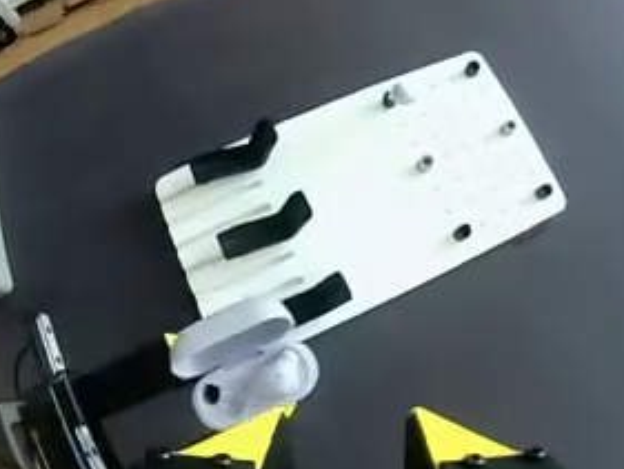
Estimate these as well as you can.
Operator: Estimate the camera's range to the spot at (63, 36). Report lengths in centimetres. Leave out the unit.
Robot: 127.0
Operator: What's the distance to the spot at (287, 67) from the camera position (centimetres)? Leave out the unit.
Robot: 38.4
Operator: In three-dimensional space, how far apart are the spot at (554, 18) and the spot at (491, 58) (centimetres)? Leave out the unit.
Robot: 10.1
